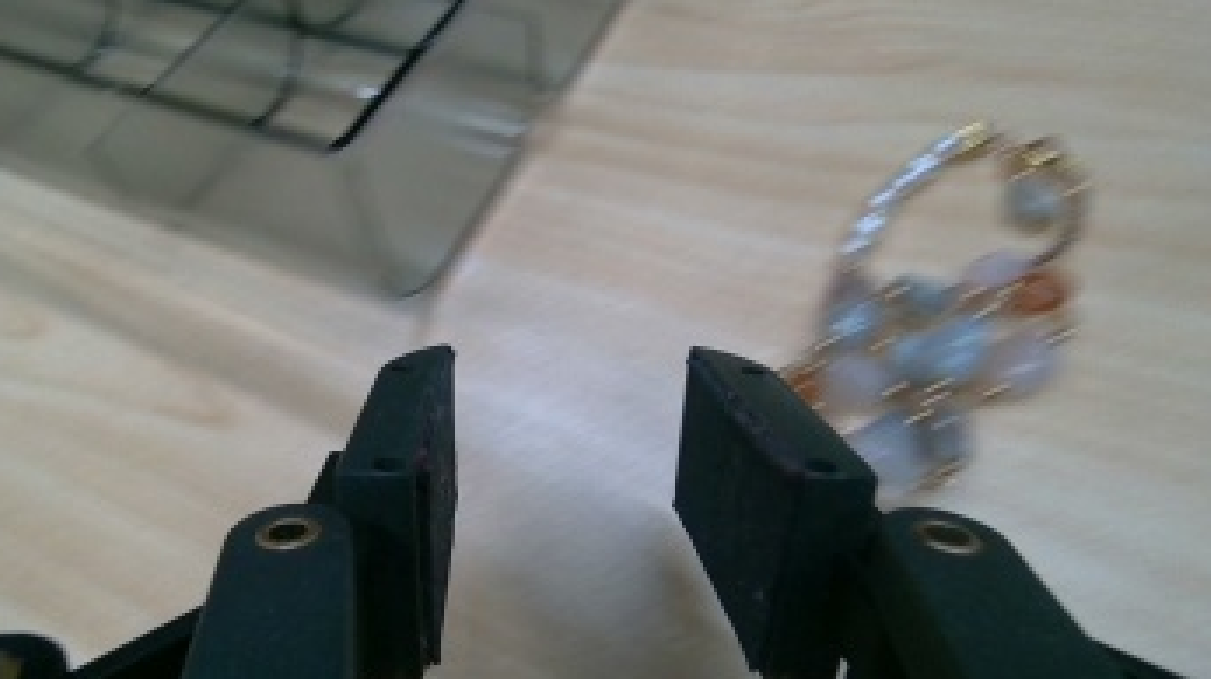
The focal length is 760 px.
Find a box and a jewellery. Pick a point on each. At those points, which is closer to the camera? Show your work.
Box: pixel (292, 106), depth ≈ 17.9 cm
Jewellery: pixel (953, 316), depth ≈ 13.3 cm
Compare the depths: 13.3 < 17.9
Closer: jewellery
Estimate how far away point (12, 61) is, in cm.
12.3
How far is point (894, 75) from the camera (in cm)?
16.6
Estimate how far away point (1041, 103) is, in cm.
15.7
